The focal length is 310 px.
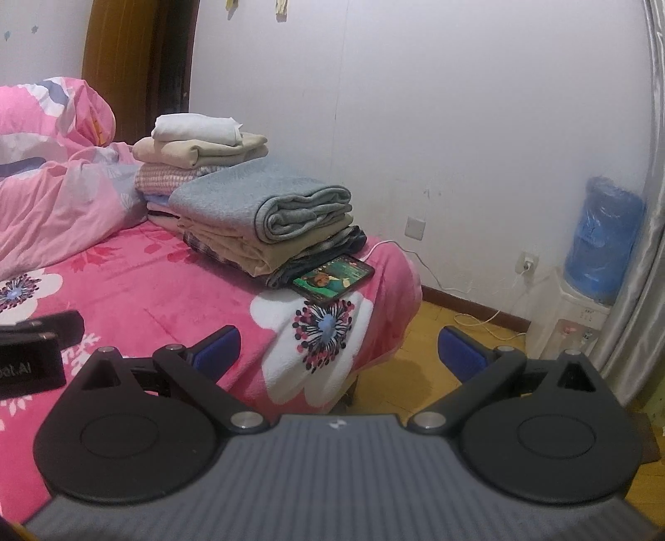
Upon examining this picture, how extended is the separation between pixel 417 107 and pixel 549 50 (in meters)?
0.65

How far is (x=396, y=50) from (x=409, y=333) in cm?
120.1

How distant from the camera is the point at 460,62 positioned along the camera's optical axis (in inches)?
40.07

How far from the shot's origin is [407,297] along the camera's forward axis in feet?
2.08

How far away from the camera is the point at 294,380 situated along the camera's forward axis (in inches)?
15.20

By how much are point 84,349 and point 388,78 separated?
1.38 meters

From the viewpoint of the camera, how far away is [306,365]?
15.99 inches

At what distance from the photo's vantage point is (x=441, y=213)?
1.27m

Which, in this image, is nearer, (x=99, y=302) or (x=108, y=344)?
(x=108, y=344)

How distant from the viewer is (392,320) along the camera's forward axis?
61.1 cm

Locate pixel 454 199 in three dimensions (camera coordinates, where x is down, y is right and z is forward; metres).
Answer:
(-0.234, 0.487, 1.225)

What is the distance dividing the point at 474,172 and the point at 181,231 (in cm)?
107.3

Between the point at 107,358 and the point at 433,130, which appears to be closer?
the point at 107,358

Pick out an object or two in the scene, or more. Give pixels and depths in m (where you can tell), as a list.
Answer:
- yellow floor [432,333]
- lit phone [332,279]: 0.525 m
- grey-blue folded blanket [266,199]: 0.410 m
- white folded cloth [195,127]: 0.557 m
- blue bottle [602,241]: 0.731 m

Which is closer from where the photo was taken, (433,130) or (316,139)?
(433,130)

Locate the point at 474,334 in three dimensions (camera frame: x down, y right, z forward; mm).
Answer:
(329, 575, 1196)

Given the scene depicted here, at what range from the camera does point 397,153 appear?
1284 mm

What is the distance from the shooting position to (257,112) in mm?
1584
